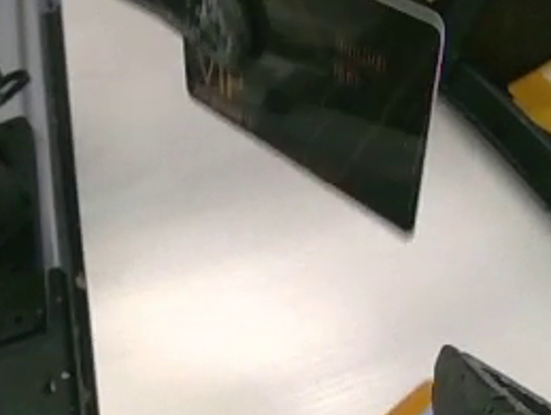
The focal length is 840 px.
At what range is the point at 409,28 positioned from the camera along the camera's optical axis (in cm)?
17.0

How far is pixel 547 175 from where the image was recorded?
433 millimetres

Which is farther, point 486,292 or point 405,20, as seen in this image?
point 486,292

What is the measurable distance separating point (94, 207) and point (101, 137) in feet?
0.219

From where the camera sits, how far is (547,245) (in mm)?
452

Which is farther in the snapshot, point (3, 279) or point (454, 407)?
point (3, 279)

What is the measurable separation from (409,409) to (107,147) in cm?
29.5

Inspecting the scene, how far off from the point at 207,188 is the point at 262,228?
0.055m

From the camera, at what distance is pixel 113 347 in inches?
18.78

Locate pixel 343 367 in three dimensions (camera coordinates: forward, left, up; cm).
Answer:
(43.3, -3.5, -8.3)

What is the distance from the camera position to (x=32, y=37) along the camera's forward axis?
69.9 cm

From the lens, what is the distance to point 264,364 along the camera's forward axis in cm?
44.5

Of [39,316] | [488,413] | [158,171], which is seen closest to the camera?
[488,413]

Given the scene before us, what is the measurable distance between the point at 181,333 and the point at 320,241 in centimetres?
9.6

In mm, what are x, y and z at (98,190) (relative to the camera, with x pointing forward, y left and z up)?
(564, 120, 11)

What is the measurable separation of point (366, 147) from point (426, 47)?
1.25 inches

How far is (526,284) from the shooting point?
1.442ft

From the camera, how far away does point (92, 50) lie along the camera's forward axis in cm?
66.8

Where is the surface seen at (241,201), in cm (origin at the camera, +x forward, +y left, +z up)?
(52.5, 2.2, 0.4)

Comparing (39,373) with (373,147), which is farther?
(39,373)

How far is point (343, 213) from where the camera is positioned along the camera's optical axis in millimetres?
498

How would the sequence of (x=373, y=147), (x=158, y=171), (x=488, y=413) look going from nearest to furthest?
(x=488, y=413) → (x=373, y=147) → (x=158, y=171)
